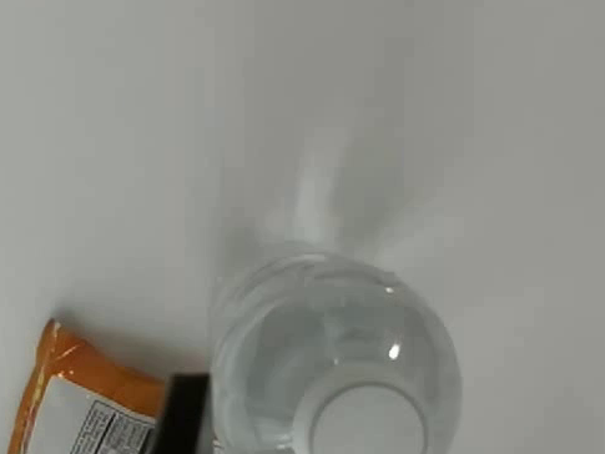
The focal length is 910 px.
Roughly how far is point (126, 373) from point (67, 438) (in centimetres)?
3.3

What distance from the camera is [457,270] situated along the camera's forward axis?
0.38 meters

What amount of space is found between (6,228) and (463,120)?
0.19m

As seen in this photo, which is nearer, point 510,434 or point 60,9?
point 60,9

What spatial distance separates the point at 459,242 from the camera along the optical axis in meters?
0.38

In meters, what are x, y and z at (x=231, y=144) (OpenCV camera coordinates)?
(-0.028, -0.033, 0.368)

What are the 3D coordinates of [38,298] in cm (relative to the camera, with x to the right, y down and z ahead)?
(-10.5, 2.9, 36.2)

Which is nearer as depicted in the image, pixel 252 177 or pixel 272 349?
pixel 272 349

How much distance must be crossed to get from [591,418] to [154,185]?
209 millimetres

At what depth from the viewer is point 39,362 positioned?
35.8 cm

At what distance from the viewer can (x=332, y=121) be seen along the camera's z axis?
0.37m

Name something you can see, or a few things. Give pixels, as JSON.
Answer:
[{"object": "capped clear water bottle", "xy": [285, 347]}]

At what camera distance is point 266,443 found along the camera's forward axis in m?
0.21

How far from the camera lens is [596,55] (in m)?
0.38

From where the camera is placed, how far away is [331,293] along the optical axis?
8.48 inches

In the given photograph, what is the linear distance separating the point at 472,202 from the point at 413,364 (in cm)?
18.5

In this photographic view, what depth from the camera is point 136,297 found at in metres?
0.37
